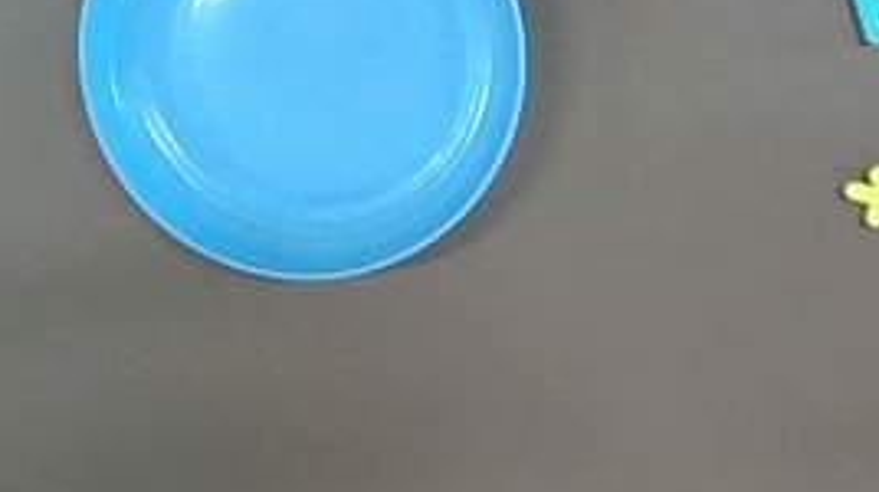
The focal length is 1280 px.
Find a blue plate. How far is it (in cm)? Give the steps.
Location: (303, 37)
Endpoints: (80, 55), (523, 55)
Span in pixels = 523 − 80 = 443 px
True span ≈ 19.5 cm
Depth = focal length × true span / span in pixels = 1280 × 19.5 / 443 = 56.3 cm
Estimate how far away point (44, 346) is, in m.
0.60
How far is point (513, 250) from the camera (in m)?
0.60
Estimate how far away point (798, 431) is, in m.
0.61
